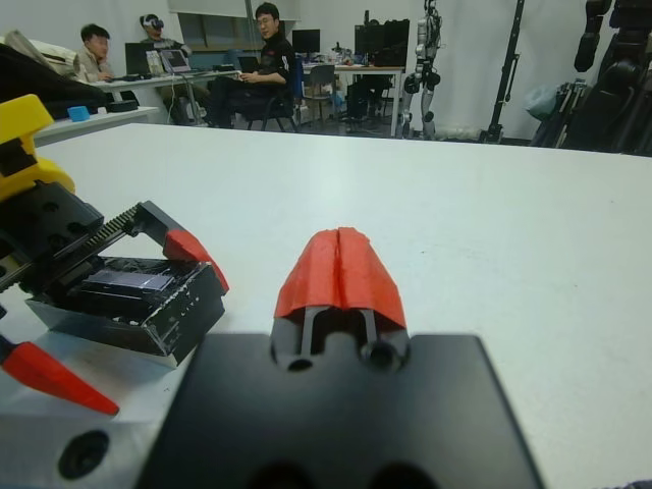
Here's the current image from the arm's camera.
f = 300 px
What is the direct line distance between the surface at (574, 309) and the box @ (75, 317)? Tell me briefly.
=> Best guess: 0.319 m.
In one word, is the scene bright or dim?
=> Bright
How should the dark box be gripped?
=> By its opposite sides
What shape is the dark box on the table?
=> Rectangular block
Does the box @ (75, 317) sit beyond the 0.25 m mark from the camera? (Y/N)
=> N
